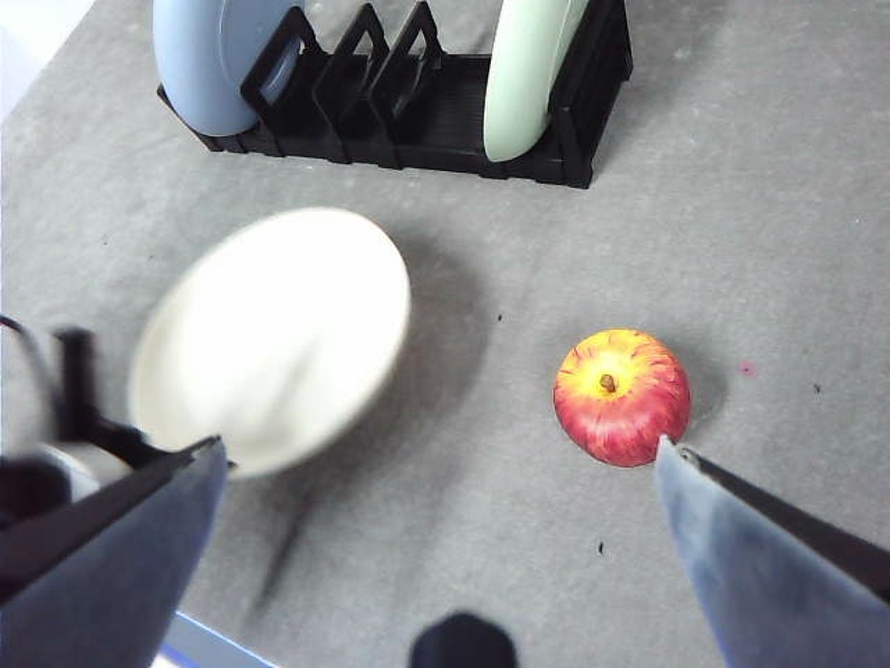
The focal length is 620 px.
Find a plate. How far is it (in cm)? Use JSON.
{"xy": [273, 344], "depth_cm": 45.8}
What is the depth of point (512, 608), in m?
0.352
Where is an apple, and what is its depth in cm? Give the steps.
Pixel: (622, 386)
Edge pixels: (577, 442), (669, 351)
Span in pixels = √((669 − 577)² + (442 − 351)²) = 129 px
True span ≈ 6.7 cm
Depth = focal length × true span ÷ span in pixels = 620 × 6.7 ÷ 129 = 32.2 cm
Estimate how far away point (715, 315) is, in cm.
38.7
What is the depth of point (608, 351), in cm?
33.4
